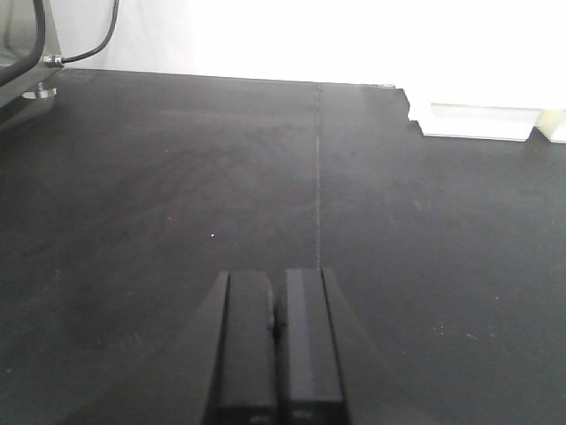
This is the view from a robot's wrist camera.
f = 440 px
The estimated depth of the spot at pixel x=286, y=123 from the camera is 592mm.
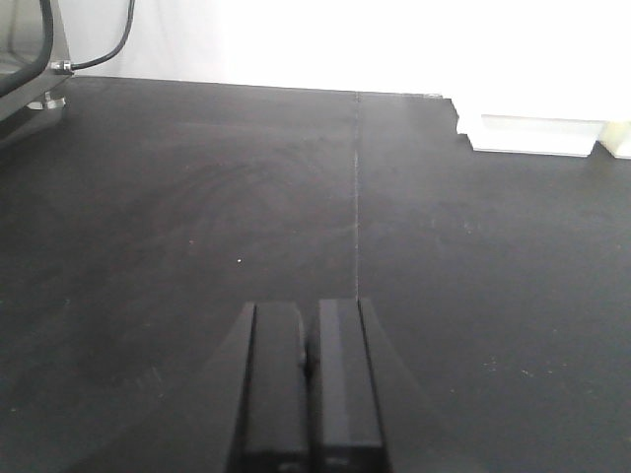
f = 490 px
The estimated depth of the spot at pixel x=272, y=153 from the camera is 553mm.
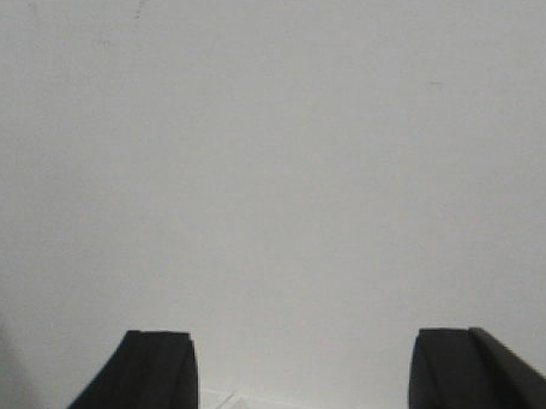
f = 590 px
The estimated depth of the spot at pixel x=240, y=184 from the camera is 777mm.
